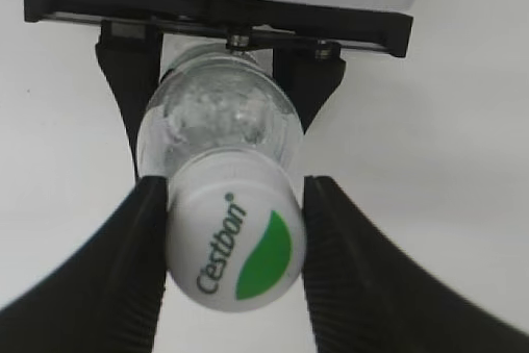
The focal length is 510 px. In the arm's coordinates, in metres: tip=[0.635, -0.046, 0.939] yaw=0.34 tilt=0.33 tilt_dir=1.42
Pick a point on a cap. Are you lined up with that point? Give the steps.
Cap: at (237, 238)
Going straight down, the gripper lands at: (237, 215)
Offset right in the image ≈ -0.004 m
Offset up in the image ≈ 0.004 m
Image right, in the arm's axes = (cos(yaw), sin(yaw)) = (cos(0.34), sin(0.34)) = (0.943, 0.333)
Image up, in the arm's axes = (-sin(yaw), cos(yaw)) = (-0.333, 0.943)
Move = offset right × image right + offset up × image up = -0.004 × (0.943, 0.333) + 0.004 × (-0.333, 0.943) = (-0.005, 0.002) m
New position = tip + move = (0.635, -0.046) + (-0.005, 0.002) = (0.630, -0.044) m
Length of the move = √((-0.005)² + 0.002²) = 0.005 m
Lined up (within 0.02 m)? 0.005 < 0.02, so yes
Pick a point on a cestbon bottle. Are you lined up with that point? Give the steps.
Cestbon bottle: at (220, 116)
Going straight down, the gripper lands at: (237, 215)
Offset right in the image ≈ 0.001 m
Offset up in the image ≈ 0.019 m
Image right, in the arm's axes = (cos(yaw), sin(yaw)) = (cos(0.34), sin(0.34)) = (0.943, 0.333)
Image up, in the arm's axes = (-sin(yaw), cos(yaw)) = (-0.333, 0.943)
Move = offset right × image right + offset up × image up = 0.001 × (0.943, 0.333) + 0.019 × (-0.333, 0.943) = (-0.005, 0.018) m
New position = tip + move = (0.635, -0.046) + (-0.005, 0.018) = (0.630, -0.028) m
Length of the move = √((-0.005)² + 0.018²) = 0.019 m
Lined up (within 0.02 m)? 0.019 < 0.02, so yes
